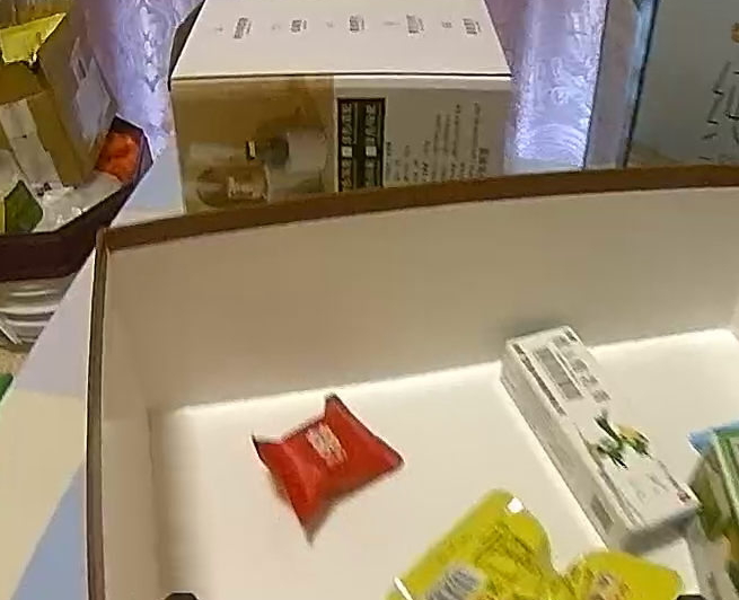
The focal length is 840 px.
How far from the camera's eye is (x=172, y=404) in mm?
403

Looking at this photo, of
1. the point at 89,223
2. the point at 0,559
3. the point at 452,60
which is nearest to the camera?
the point at 0,559

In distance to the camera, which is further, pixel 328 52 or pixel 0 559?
pixel 328 52

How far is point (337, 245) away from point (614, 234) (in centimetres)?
13.3

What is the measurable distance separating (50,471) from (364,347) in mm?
165

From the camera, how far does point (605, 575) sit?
316mm

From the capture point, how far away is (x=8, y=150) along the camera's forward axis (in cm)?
91.7

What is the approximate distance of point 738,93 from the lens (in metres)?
0.41

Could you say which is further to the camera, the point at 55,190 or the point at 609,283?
the point at 55,190

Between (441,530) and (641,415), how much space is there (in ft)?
0.40

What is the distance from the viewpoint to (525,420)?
0.40 m

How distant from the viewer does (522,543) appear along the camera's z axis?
0.34 meters

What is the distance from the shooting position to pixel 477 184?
364mm

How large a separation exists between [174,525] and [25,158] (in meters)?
0.70

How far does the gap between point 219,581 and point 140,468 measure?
58 millimetres

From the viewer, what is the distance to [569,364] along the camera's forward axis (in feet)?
1.30

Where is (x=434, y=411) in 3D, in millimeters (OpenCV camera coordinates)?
(32, 54, 408)

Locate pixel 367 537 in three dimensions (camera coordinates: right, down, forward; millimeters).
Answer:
(-2, 101, 352)

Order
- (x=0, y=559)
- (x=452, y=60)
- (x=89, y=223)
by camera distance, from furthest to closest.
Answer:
(x=89, y=223) → (x=452, y=60) → (x=0, y=559)

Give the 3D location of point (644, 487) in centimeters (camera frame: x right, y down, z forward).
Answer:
(11.7, 7.8, 33.9)

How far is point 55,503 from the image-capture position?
1.208 feet

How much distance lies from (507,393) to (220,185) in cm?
18.8

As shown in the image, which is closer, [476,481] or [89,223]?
[476,481]
